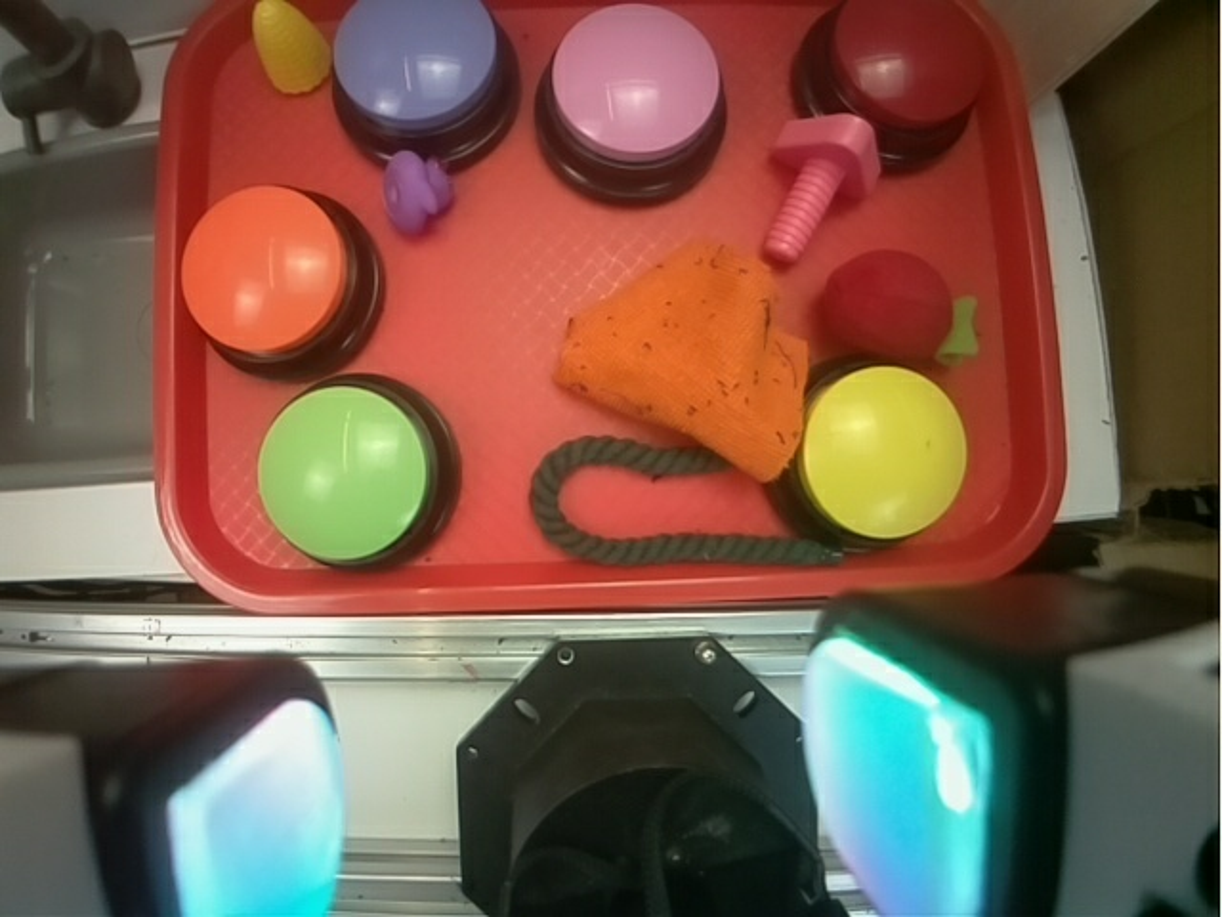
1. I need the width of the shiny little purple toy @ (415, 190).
0.029 meters.
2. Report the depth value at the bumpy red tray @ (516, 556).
0.289 meters.
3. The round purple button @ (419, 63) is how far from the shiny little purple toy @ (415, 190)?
0.051 meters.
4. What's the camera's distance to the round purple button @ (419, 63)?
0.258 meters.
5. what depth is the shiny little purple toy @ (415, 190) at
0.273 meters.
